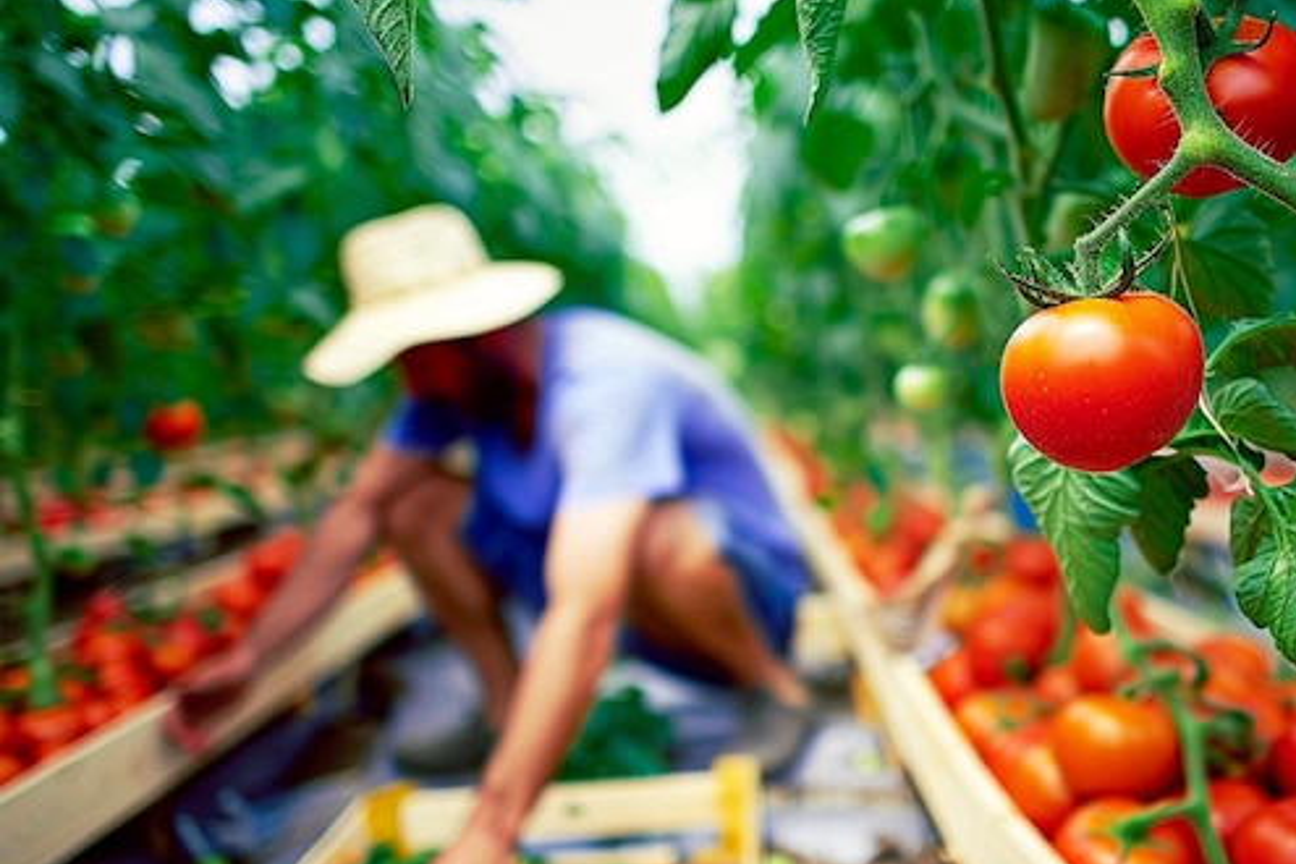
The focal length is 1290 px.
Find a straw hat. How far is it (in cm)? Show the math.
Location: (420, 291)
Opposite edges: (302, 362), (551, 265)
Size in the image = √((551 − 302)² + (362 − 265)²) = 267 px
Actual size ≈ 36.5 cm
Distance = focal length × actual size / size in the image = 1290 × 36.5 / 267 = 176.3 cm
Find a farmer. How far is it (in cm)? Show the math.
Location: (538, 519)
Opposite edges: (396, 216), (768, 771)
Size in the image = √((768 − 396)² + (771 − 216)²) = 668 px
Actual size ≈ 99.2 cm
Distance = focal length × actual size / size in the image = 1290 × 99.2 / 668 = 191.6 cm
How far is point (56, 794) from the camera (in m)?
1.37
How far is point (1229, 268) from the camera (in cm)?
95.2
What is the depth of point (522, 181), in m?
2.52
